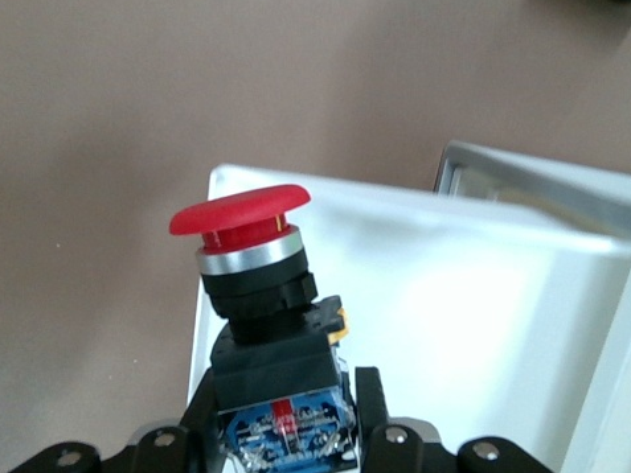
Guess how far the button seen at (253, 272) is from the lens. roughly 13.4 cm
Identify whichever of the surface at (16, 374) and the surface at (330, 237) lies farther from the camera. the surface at (16, 374)
Give me the range from the camera to the surface at (617, 295). roughly 23.0 cm
Check whether the surface at (152, 17) lies at a greater depth than the surface at (53, 267). Return a boolean. false
How much distance separates the camera from the surface at (189, 467)? roughly 11.2 cm
What is the true 3D distance from the surface at (189, 467) to the button seen at (253, 272)? roughly 4.7 cm
What's the range from the camera to the surface at (516, 471)? roughly 10.3 cm
What is the Euclidean distance between the surface at (330, 237) and the surface at (16, 374)? roughly 31.1 cm
